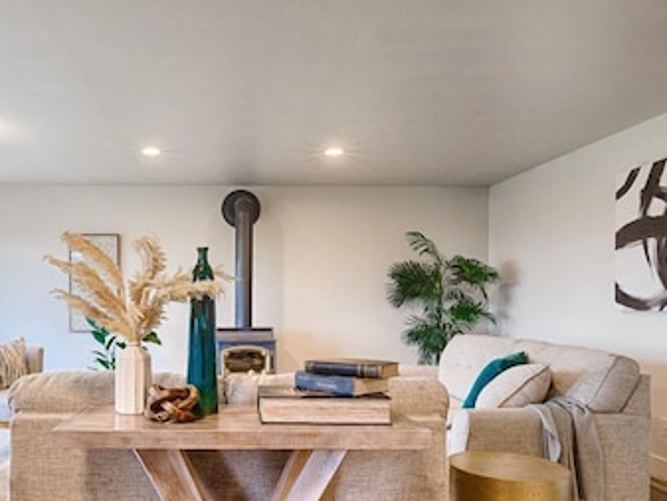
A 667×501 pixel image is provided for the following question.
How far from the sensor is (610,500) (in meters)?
2.98

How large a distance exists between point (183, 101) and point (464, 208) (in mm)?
3643

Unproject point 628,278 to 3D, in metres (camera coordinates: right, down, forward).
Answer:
(1.89, 0.21, 4.18)

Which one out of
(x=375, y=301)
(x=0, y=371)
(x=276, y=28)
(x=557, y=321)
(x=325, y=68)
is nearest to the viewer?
(x=276, y=28)

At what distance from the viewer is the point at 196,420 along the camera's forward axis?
1.42 metres

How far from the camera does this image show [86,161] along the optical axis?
15.1 feet

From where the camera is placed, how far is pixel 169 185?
18.6 feet

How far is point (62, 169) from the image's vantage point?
485 cm

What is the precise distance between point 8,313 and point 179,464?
4.94 metres

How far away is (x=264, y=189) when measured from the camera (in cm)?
585

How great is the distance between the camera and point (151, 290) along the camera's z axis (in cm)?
155

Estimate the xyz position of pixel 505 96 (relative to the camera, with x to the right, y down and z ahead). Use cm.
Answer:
(94, -87, 357)

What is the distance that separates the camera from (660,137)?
4118mm

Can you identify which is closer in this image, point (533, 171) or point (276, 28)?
point (276, 28)

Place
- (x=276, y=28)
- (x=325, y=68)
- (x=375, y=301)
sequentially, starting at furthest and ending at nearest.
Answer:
(x=375, y=301)
(x=325, y=68)
(x=276, y=28)

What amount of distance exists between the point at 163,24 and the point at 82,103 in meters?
1.16

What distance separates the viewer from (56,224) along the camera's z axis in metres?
5.48

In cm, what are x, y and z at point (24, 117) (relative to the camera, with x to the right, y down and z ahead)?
(-202, -88, 346)

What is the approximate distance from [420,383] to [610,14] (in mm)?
1819

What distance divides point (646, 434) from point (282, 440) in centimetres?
242

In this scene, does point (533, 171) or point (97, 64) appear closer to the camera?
point (97, 64)

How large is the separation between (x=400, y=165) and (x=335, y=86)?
2.01 m

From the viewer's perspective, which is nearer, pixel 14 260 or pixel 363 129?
pixel 363 129
